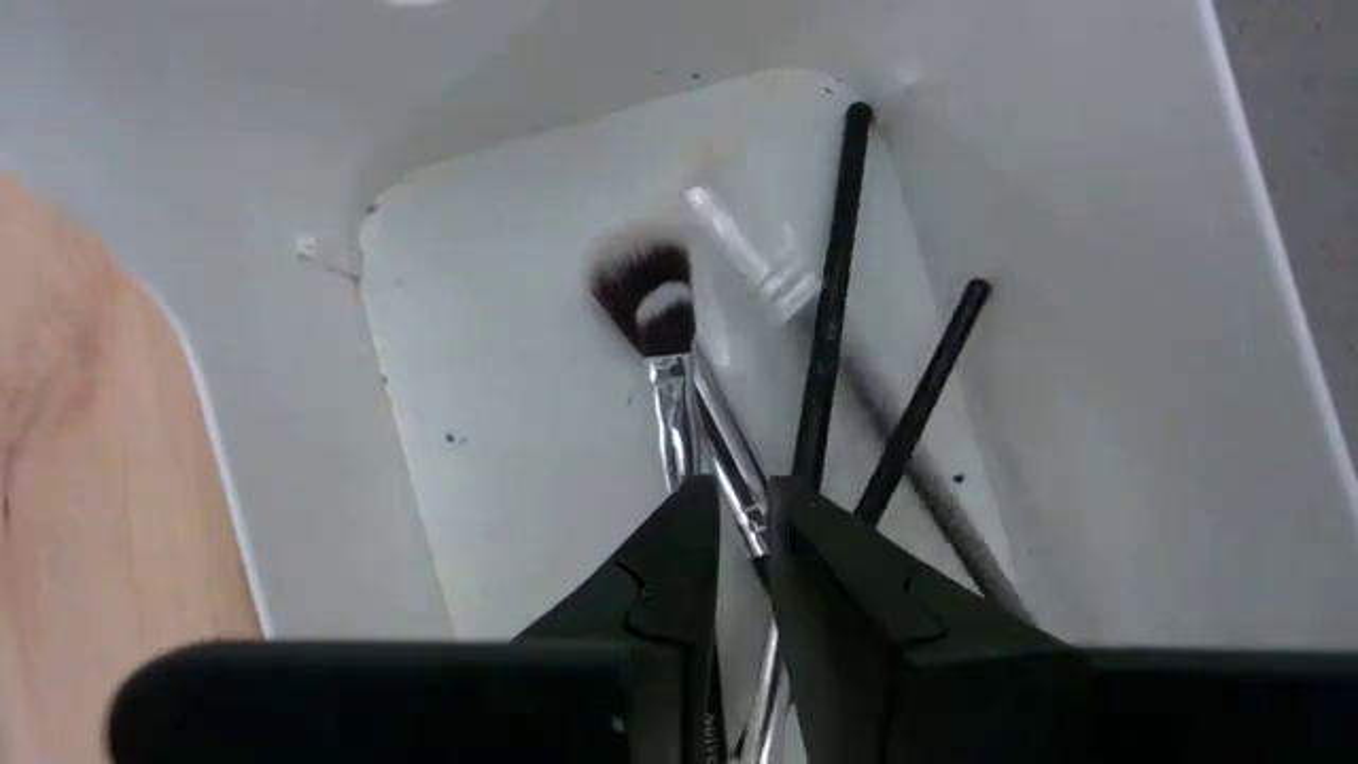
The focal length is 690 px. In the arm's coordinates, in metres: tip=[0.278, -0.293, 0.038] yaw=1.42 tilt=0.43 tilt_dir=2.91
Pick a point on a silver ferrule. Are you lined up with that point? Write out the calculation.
Silver ferrule: pixel (675, 404)
Spot straight below the gripper: (719, 480)
Error right in the image ≈ -0.010 m
Error up in the image ≈ 0.016 m
Image right, in the arm's axes = (cos(yaw), sin(yaw)) = (cos(1.42), sin(1.42)) = (0.150, 0.989)
Image up, in the arm's axes = (-sin(yaw), cos(yaw)) = (-0.989, 0.150)
Move = error right × image right + error up × image up = -0.010 × (0.150, 0.989) + 0.016 × (-0.989, 0.150) = (-0.017, -0.007) m
New position = tip + move = (0.278, -0.293) + (-0.017, -0.007) = (0.261, -0.300) m
Distance to move = √((-0.017)² + (-0.007)²) = 0.018 m
Lined up (within 0.02 m)? 0.018 < 0.02, so yes
